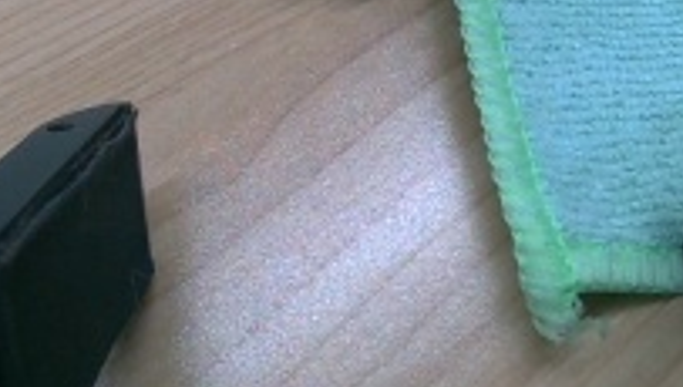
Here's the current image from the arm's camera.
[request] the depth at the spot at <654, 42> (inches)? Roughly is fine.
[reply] 4
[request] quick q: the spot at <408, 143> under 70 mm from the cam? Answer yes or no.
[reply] no
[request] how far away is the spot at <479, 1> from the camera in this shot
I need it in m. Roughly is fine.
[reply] 0.11
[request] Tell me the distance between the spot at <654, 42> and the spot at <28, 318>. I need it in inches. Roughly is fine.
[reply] 4
